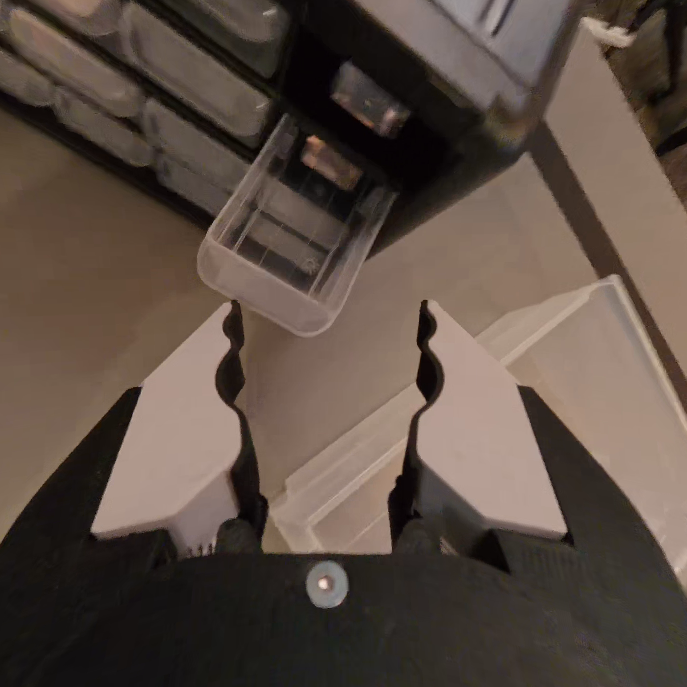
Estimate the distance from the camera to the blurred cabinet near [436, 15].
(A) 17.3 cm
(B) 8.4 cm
(B)

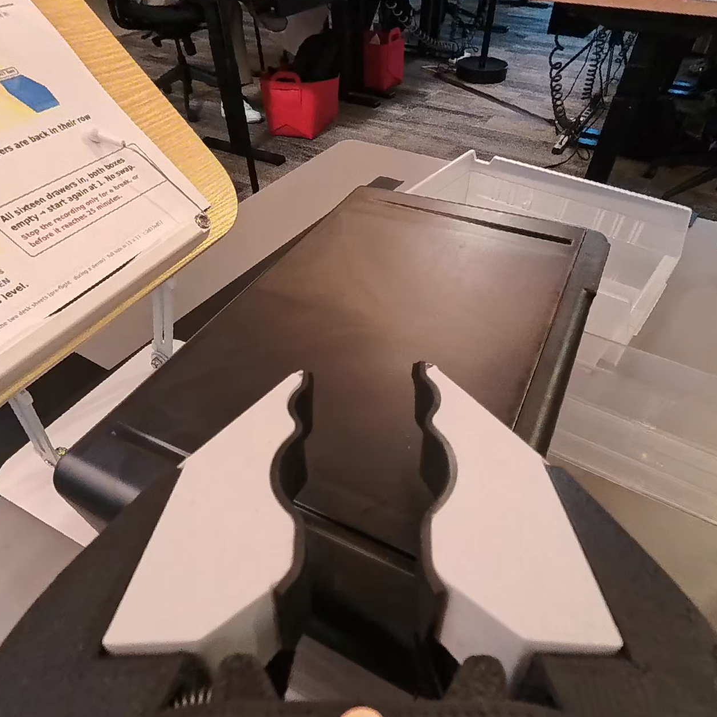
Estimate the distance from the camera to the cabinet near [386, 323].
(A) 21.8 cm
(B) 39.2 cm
(A)

